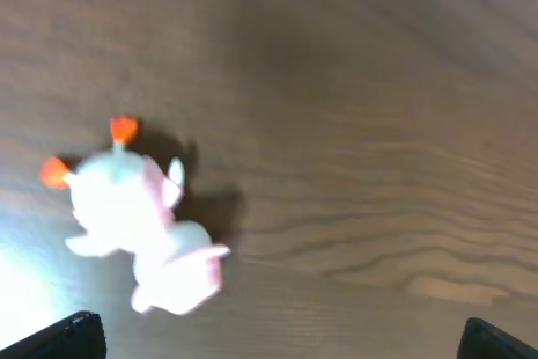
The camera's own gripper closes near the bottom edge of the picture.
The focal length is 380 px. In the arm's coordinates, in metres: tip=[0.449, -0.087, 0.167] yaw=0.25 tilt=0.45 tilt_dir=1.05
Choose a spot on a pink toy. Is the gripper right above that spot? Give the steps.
Pink toy: pixel (126, 197)
Where the gripper would land: (205, 242)
Gap right in the picture ≈ -0.043 m
Gap up in the picture ≈ 0.027 m
Picture right, in the arm's axes = (cos(yaw), sin(yaw)) = (cos(0.25), sin(0.25)) = (0.969, 0.247)
Picture up, in the arm's axes = (-sin(yaw), cos(yaw)) = (-0.247, 0.969)
Move = gap right × picture right + gap up × picture up = -0.043 × (0.969, 0.247) + 0.027 × (-0.247, 0.969) = (-0.048, 0.016) m
Target = tip + move = (0.449, -0.087) + (-0.048, 0.016) = (0.401, -0.071) m
Length of the move = √((-0.048)² + 0.016²) = 0.051 m
Lined up (within 0.02 m)? 0.051 ≥ 0.02, so no
